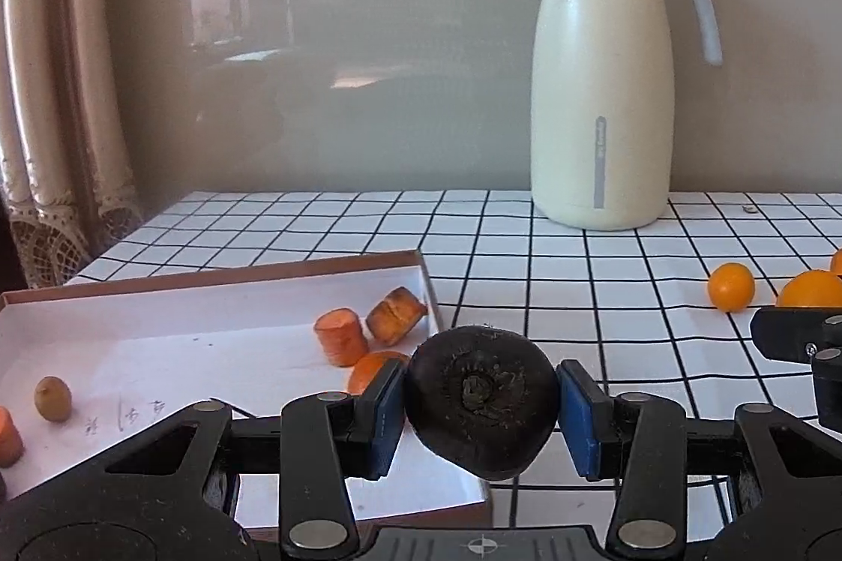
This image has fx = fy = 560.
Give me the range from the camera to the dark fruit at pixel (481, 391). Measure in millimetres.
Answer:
134 millimetres
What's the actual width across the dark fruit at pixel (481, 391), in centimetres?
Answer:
4.0 centimetres
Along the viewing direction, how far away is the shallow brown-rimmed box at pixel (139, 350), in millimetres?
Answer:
327 millimetres
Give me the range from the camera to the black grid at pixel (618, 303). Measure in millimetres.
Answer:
384 millimetres
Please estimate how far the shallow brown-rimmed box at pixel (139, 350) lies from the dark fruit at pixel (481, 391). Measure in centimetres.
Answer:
30.6 centimetres
